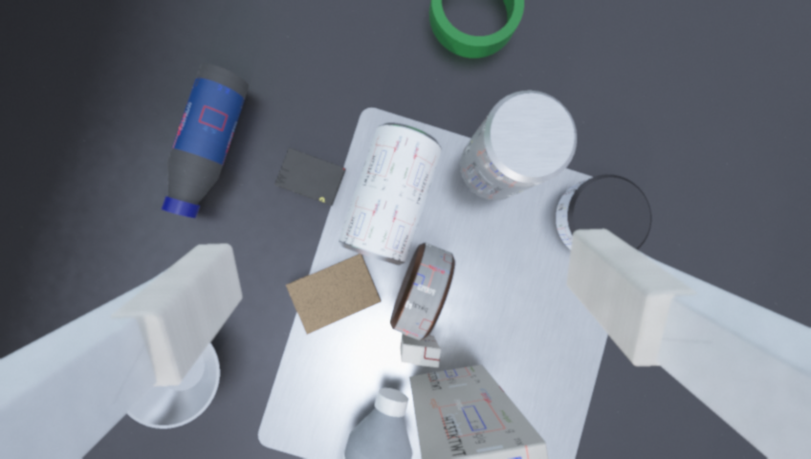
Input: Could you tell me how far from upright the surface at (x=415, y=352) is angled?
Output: 89 deg
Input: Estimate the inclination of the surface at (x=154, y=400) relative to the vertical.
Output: 44 deg
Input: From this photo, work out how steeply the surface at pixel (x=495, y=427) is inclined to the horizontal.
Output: 90 deg
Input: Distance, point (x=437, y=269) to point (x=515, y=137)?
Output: 122mm
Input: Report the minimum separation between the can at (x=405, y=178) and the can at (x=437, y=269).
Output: 6mm
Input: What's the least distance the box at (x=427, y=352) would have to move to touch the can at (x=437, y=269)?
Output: 4mm
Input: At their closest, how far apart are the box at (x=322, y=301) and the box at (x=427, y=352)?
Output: 37mm
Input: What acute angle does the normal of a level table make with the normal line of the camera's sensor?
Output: 4 deg
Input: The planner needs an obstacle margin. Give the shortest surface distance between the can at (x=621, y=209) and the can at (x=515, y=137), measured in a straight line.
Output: 40mm
